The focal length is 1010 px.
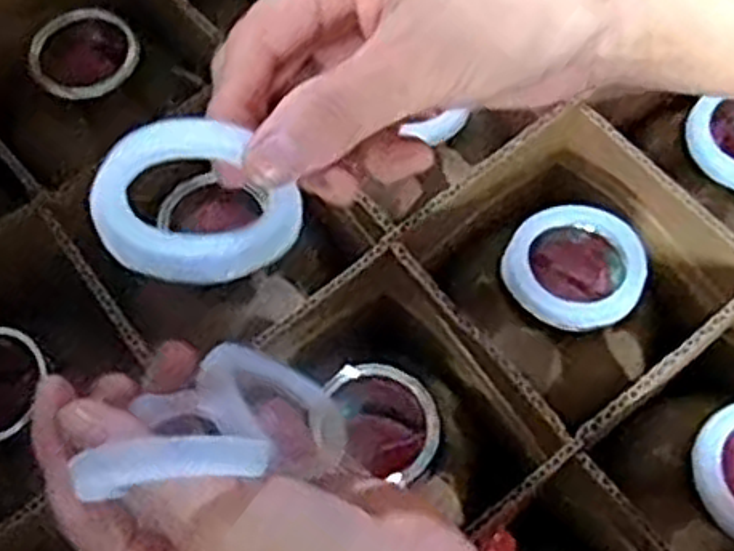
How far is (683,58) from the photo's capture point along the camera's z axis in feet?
1.006

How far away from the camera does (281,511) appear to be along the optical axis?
0.280 m

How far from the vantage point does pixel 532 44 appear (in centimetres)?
27.8

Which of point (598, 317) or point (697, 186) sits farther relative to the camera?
point (697, 186)

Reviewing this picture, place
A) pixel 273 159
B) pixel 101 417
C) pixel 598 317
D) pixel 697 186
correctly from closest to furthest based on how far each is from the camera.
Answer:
1. pixel 273 159
2. pixel 101 417
3. pixel 598 317
4. pixel 697 186

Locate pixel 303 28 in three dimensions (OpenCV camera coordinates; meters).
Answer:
(-0.018, -0.070, 0.284)

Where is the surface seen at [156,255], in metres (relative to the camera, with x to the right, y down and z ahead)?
(-0.064, -0.006, 0.303)

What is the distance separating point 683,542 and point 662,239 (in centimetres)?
13.6

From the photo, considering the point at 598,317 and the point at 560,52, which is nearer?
the point at 560,52

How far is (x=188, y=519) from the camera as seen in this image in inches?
11.02

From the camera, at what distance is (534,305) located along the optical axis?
42.8cm

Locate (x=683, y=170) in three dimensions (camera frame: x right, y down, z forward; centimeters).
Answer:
(14.6, -4.9, 47.4)

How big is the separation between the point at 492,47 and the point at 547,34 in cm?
1.5

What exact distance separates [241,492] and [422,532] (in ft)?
0.179

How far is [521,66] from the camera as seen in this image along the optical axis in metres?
0.279

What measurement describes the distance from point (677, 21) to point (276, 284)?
9.24 inches

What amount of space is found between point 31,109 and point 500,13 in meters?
0.306

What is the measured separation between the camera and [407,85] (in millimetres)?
276

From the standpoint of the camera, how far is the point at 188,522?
0.280 meters

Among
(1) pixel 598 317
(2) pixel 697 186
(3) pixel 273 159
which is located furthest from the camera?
(2) pixel 697 186

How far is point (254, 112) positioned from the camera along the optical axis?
0.930ft

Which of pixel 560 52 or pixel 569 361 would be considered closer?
pixel 560 52
